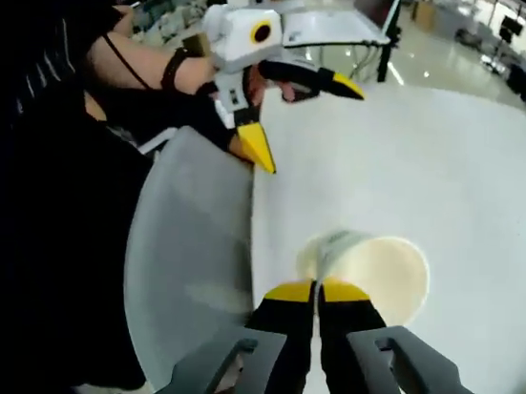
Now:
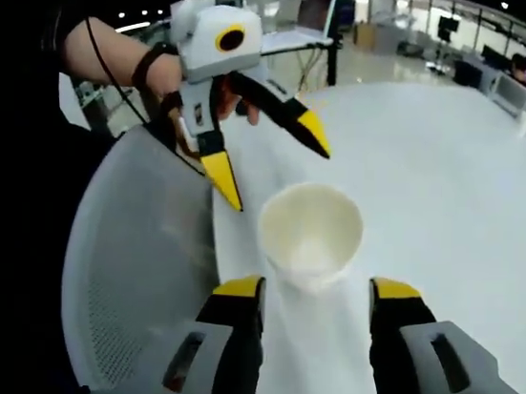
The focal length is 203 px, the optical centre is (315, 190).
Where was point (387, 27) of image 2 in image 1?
[448, 10]
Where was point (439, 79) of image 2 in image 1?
[492, 77]
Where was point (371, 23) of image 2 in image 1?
[433, 3]
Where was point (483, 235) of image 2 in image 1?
[467, 273]
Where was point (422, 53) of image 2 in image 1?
[480, 45]
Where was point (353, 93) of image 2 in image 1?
[399, 93]
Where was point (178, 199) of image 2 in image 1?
[223, 190]
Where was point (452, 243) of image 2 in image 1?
[436, 273]
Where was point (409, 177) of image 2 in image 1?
[423, 204]
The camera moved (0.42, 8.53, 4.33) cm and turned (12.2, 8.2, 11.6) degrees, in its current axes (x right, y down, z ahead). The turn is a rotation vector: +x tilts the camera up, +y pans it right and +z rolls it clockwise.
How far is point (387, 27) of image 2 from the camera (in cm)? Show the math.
Match in image 1: (448, 10)
Lens distortion: too large to triangulate
Depth ≈ 329.2 cm
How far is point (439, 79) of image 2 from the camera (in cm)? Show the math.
Match in image 1: (492, 77)
Lens distortion: too large to triangulate
Depth ≈ 318.5 cm
